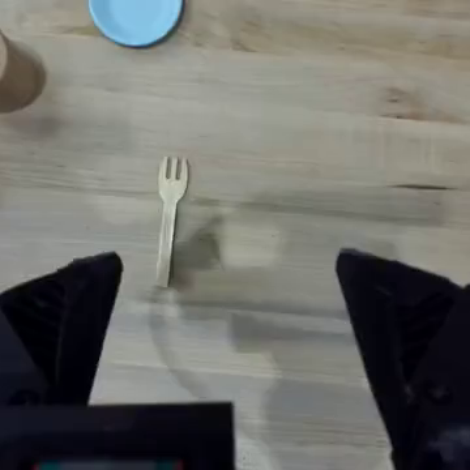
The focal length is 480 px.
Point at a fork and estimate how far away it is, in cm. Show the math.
Location: (174, 165)
Edge pixels: (170, 273), (173, 158)
Size in pixels = sqrt((173 - 170)**2 + (273 - 158)**2) = 115 px
Physical size ~ 10.0 cm
Depth = focal length * physical size / size in pixels = 480 * 10.0 / 115 = 41.7 cm
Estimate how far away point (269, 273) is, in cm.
41.4
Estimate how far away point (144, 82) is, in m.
0.414
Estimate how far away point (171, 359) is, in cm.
41.4
